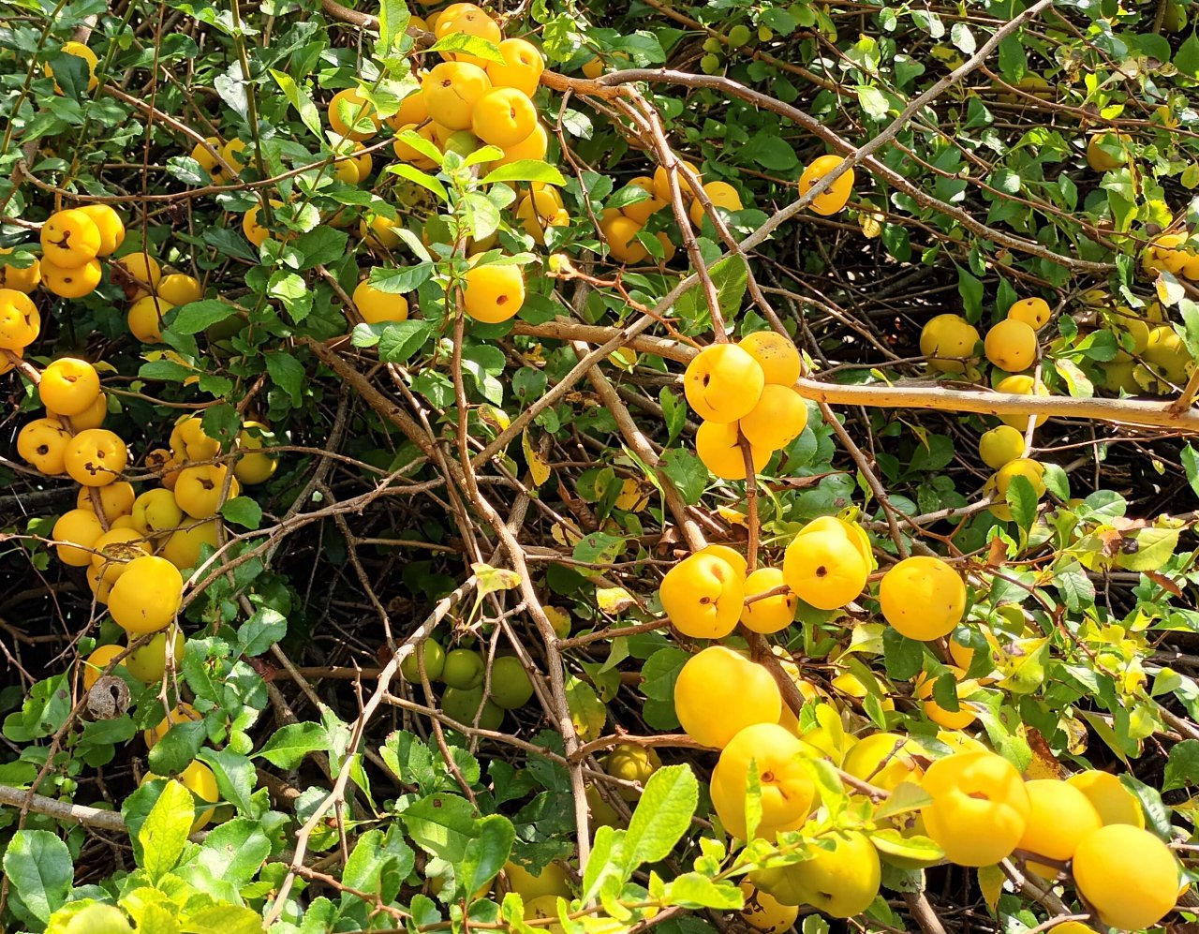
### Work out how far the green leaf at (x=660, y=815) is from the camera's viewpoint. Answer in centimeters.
50.0 cm

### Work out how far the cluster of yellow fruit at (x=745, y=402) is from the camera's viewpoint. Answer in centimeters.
60.3 cm

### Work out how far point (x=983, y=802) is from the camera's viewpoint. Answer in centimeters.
50.3 cm

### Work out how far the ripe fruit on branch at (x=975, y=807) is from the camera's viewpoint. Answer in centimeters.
50.2 cm

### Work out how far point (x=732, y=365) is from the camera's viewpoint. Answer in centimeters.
59.3 cm

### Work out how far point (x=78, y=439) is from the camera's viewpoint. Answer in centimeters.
83.4 cm

